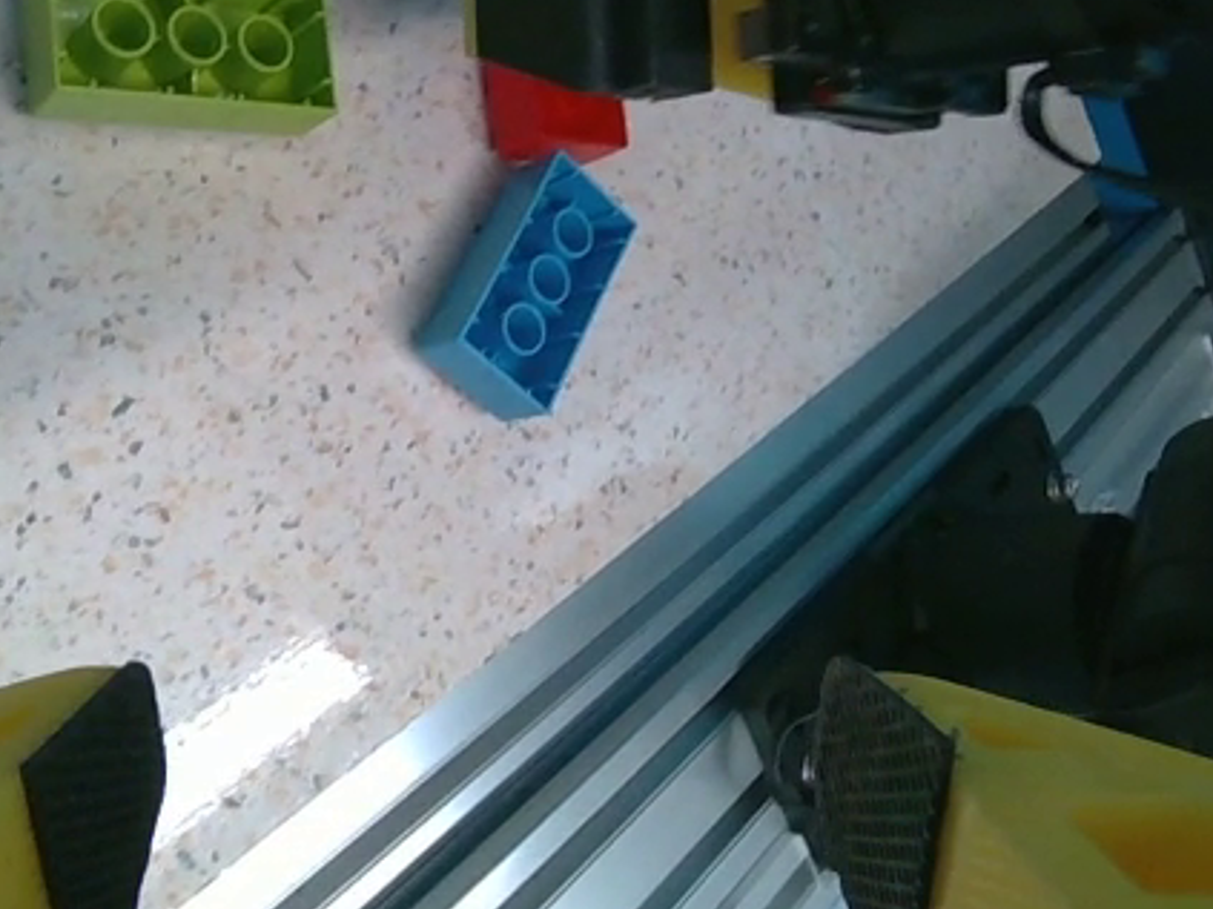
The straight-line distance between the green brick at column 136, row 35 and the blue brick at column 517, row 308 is 10.8 cm.
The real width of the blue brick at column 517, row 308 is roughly 3.6 cm.
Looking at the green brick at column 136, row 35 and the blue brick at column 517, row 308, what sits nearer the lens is the green brick.
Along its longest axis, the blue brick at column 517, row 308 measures 6.6 cm.
